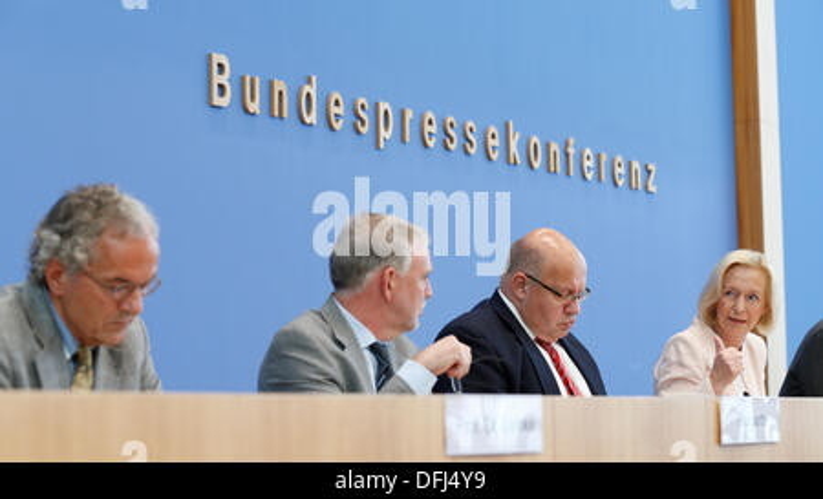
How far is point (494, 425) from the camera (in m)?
3.545
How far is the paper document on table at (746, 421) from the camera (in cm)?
455.5
